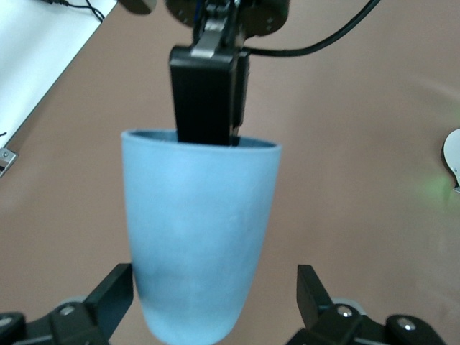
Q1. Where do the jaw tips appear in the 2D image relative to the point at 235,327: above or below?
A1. Above.

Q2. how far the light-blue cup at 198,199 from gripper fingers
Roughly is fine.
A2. 7 cm.

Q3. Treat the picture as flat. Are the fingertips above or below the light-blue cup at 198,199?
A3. Below.

